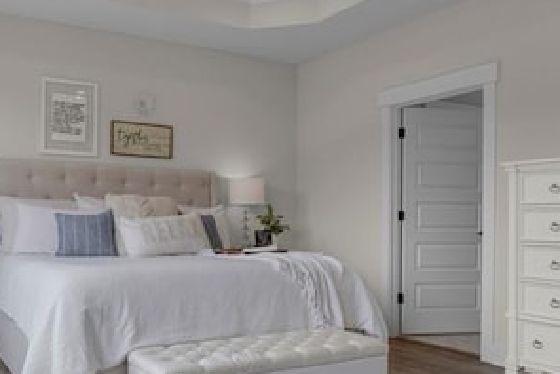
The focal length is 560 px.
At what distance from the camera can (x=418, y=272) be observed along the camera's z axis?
504cm

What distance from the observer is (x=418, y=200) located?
200 inches

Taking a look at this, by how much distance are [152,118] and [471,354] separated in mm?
3225

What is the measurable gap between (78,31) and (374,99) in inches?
103

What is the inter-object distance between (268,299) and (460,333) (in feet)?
9.41

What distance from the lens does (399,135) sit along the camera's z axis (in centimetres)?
502

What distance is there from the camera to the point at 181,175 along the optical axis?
4944 millimetres

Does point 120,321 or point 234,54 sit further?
point 234,54

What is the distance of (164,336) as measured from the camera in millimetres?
2518

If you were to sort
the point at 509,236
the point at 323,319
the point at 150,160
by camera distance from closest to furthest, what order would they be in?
the point at 323,319 < the point at 509,236 < the point at 150,160

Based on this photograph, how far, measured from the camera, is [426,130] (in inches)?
202

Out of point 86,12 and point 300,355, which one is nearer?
point 300,355

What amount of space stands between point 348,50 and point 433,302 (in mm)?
2397

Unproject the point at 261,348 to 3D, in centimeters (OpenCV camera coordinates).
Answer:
(-9, 74, 253)

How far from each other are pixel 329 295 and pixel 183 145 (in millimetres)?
2506

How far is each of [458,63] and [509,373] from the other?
87.6 inches

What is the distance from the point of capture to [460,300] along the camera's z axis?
5191mm

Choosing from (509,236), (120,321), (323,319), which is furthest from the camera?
(509,236)

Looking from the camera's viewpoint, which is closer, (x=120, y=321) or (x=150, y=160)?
(x=120, y=321)

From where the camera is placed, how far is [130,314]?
2.43 metres

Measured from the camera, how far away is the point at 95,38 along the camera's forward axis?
464cm

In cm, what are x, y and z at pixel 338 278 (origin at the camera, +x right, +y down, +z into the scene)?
(32, 53, 328)

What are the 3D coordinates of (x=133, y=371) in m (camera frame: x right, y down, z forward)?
(-0.65, 0.82, 2.36)
